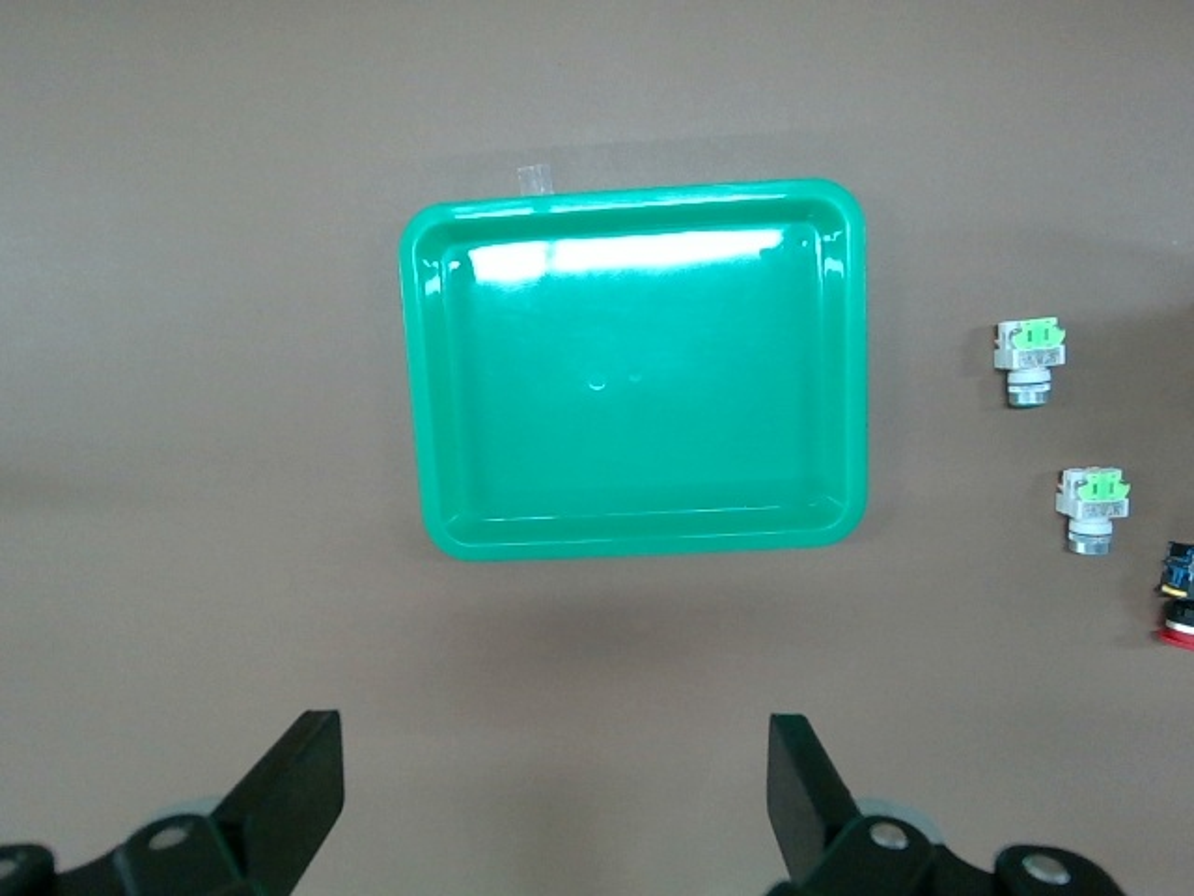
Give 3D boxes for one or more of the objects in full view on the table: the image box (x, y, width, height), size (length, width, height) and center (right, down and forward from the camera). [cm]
1. green plastic tray: [399, 181, 467, 379], [32.5, 26.2, 3.7], [3.0, -5.3, 53.7] cm

